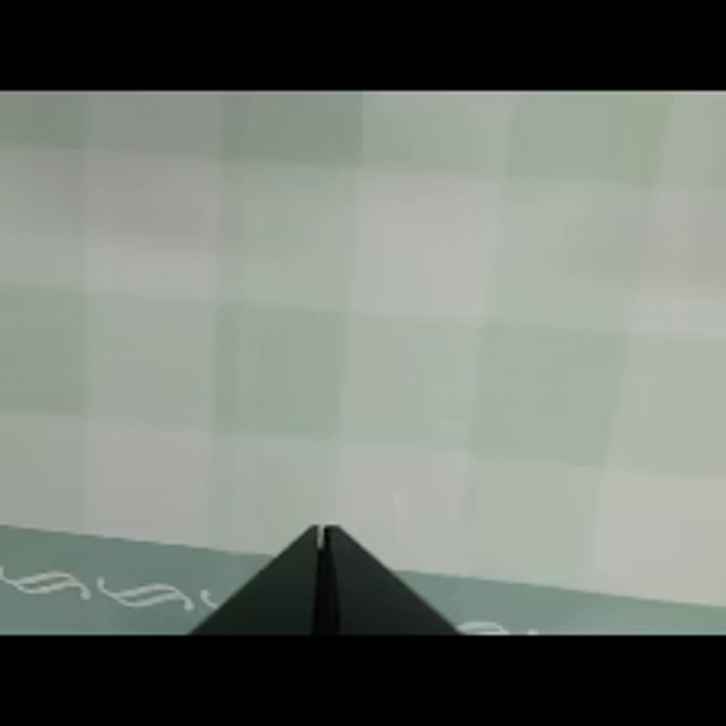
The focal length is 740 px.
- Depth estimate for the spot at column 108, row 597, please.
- Roughly 10.1 in from the viewpoint.
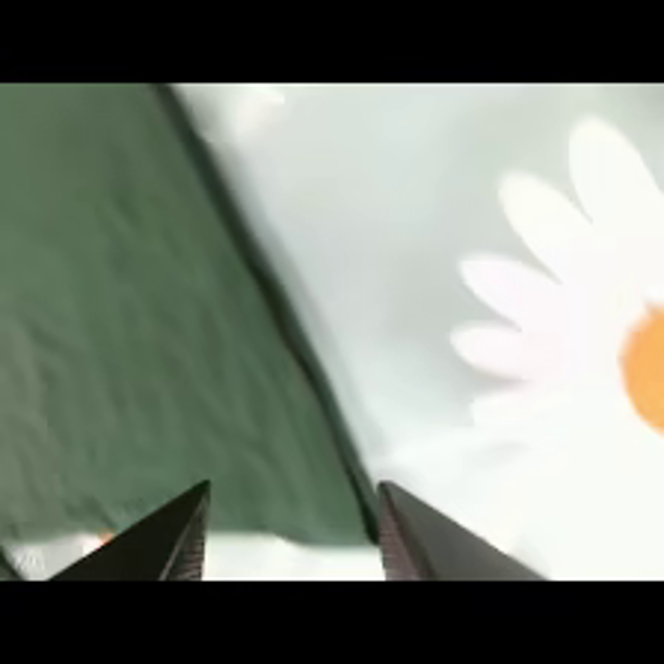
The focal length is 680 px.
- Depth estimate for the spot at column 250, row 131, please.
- Roughly 8.3 in from the viewpoint.
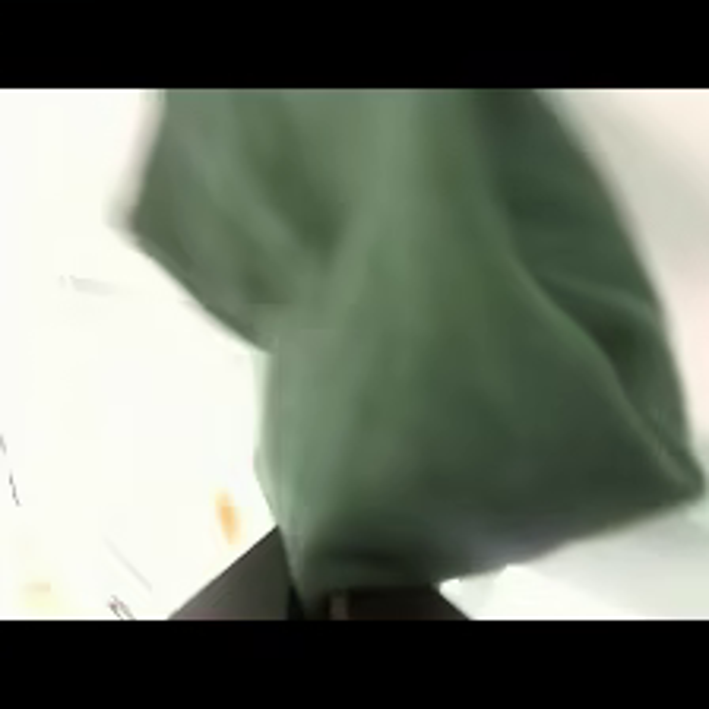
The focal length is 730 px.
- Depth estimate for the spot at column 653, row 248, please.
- Roughly 7.7 in from the viewpoint.
